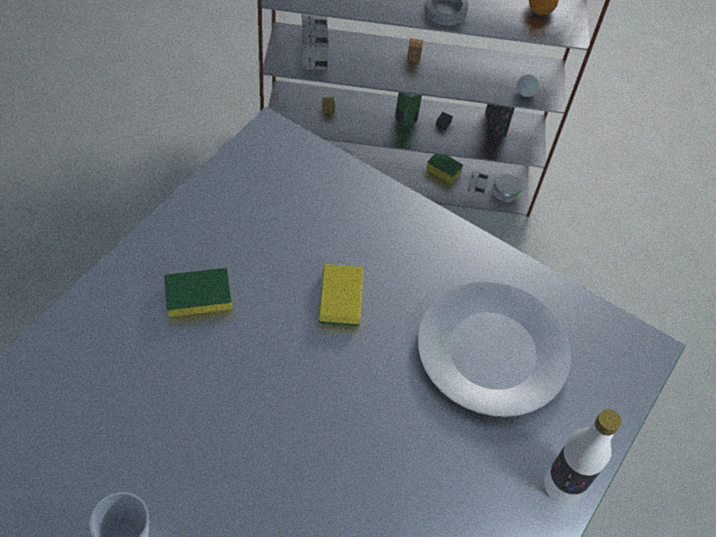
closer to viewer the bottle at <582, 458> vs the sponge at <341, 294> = The bottle
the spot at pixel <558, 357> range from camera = 1.5 m
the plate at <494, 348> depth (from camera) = 1.5 m
